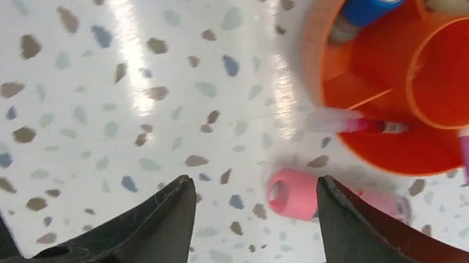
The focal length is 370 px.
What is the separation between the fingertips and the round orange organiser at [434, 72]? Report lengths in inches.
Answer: Roughly 6.8 in.
